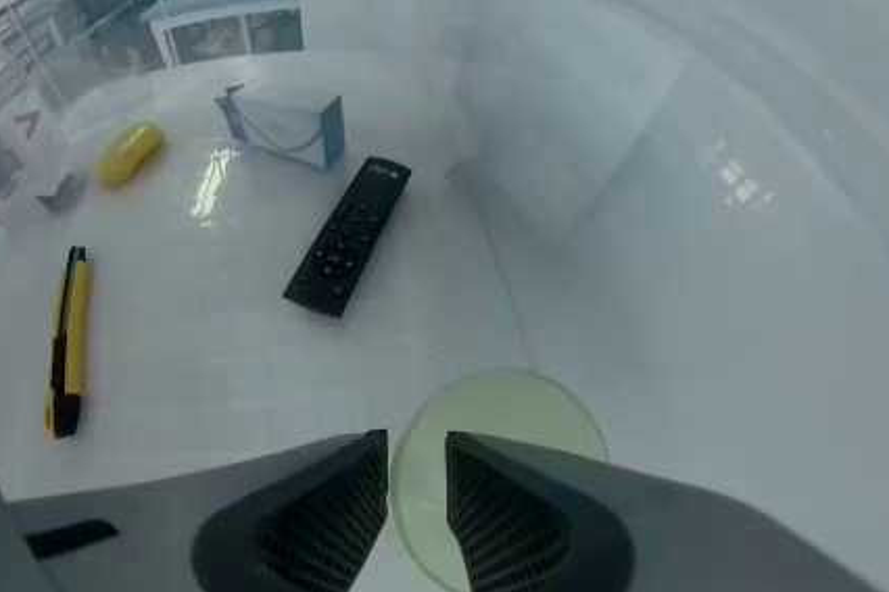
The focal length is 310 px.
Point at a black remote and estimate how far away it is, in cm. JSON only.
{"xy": [347, 234], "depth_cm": 22.9}
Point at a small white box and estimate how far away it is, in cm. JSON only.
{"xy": [286, 121], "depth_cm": 24.5}
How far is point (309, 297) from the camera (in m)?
0.206
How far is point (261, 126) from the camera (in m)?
0.257
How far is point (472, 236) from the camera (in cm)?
25.9
